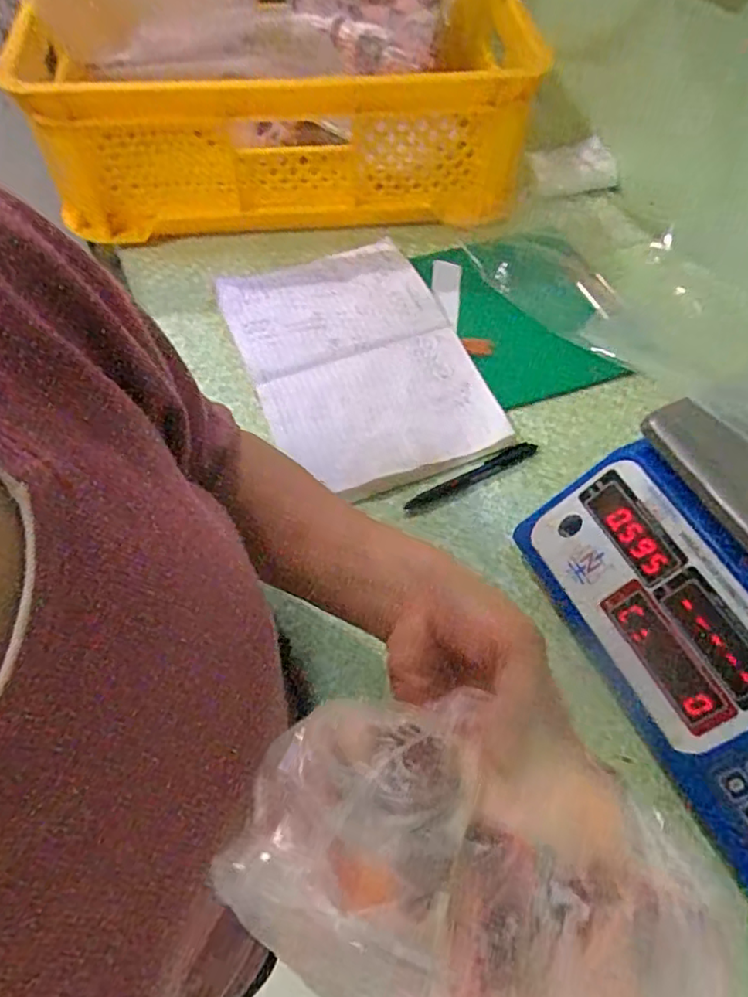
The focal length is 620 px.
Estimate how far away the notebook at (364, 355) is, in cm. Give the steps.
Opposite edges: (319, 259), (411, 482)
Physical size across the view ≈ 22.9 cm
Size in pixels = √((411 − 319)² + (482 − 259)²) = 241 px
Depth = focal length × physical size ÷ size in pixels = 620 × 22.9 ÷ 241 = 58.9 cm
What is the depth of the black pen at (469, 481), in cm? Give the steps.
Opposite edges: (404, 510), (535, 444)
Physical size across the view ≈ 12.7 cm
Size in pixels = √((535 − 404)² + (510 − 444)²) = 147 px
Depth = focal length × physical size ÷ size in pixels = 620 × 12.7 ÷ 147 = 53.6 cm
